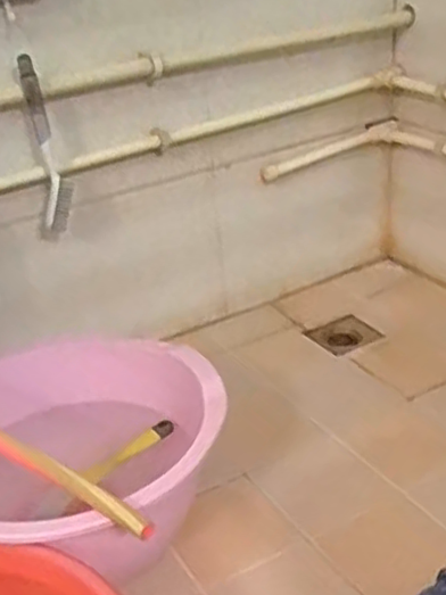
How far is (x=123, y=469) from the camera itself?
94.4cm

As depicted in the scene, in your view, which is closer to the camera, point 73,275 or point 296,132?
point 73,275

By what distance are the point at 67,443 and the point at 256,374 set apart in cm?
32.9

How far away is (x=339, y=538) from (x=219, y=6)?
0.801 meters

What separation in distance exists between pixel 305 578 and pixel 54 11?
2.787 ft

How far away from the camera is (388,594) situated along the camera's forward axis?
0.838m

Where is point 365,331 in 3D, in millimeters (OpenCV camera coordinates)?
(257, 63, 1352)

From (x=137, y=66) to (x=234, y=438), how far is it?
0.572 metres

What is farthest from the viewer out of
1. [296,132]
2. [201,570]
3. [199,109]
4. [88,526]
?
[296,132]

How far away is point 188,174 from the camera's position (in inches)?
50.16

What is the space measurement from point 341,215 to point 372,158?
120mm

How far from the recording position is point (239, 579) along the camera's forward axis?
0.866m

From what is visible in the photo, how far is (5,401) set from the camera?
101.9 cm

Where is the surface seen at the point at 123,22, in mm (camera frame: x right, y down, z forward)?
(-143, -393, 1104)

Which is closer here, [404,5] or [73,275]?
[73,275]

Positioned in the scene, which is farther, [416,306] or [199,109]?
[416,306]

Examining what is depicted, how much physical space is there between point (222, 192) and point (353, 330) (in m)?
0.340

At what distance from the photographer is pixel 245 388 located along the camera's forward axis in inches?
47.36

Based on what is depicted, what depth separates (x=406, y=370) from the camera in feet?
4.092

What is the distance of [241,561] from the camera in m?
0.876

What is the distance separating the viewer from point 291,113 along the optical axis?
132.8 centimetres

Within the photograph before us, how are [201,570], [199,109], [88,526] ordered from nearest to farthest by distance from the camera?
[88,526] < [201,570] < [199,109]

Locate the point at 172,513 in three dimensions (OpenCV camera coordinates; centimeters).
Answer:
(-6.0, 25.8, 87.5)
